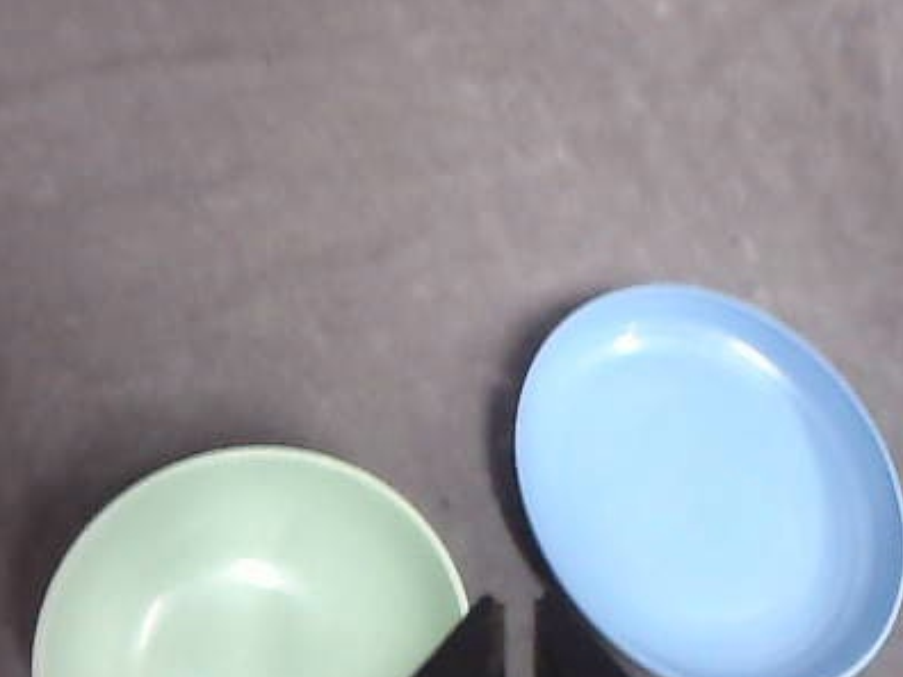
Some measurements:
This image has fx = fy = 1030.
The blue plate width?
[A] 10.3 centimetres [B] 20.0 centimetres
[B] 20.0 centimetres
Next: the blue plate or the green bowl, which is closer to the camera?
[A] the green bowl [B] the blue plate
[A] the green bowl
